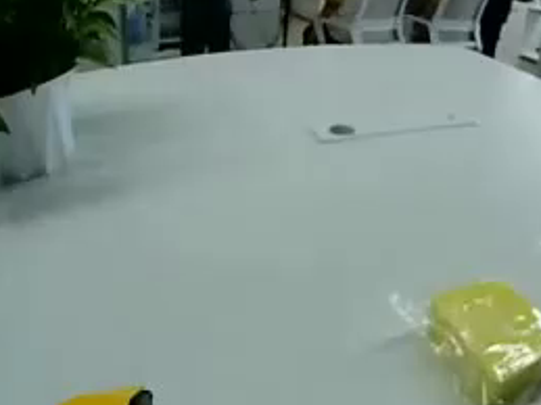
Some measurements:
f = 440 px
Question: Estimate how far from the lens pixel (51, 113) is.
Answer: Approximately 54.3 cm.

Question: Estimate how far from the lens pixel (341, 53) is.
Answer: Approximately 109.3 cm.

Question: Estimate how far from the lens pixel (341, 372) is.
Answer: Approximately 29.9 cm.

